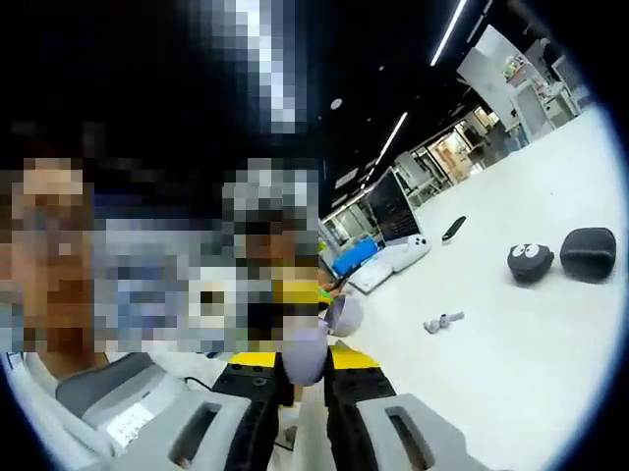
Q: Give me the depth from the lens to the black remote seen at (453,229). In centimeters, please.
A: 45.9 cm
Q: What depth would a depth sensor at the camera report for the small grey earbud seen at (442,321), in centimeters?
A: 21.5 cm
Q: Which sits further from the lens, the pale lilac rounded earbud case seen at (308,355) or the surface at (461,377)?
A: The surface at (461,377)
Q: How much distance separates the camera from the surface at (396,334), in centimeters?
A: 28.3 cm
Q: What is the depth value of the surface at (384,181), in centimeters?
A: 66.2 cm
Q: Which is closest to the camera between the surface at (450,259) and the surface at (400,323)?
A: The surface at (400,323)
